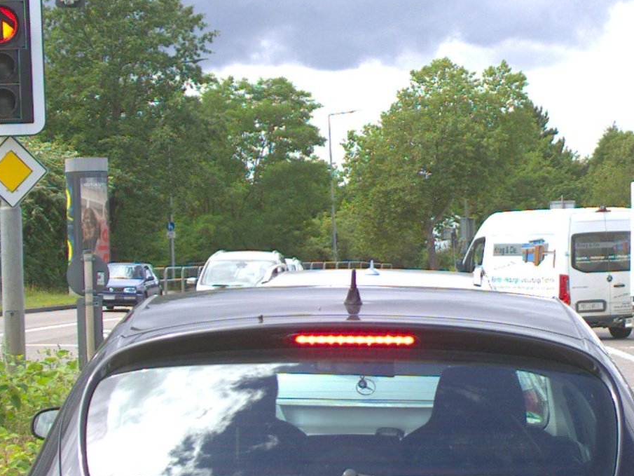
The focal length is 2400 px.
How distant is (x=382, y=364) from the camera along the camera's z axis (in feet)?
17.1

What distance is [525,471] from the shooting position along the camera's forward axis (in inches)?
213

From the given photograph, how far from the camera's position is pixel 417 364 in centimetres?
522

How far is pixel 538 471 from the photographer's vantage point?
5.39 m

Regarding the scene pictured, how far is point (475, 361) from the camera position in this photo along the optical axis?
5.01 meters

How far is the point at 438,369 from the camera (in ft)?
16.4

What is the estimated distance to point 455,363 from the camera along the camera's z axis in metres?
5.13
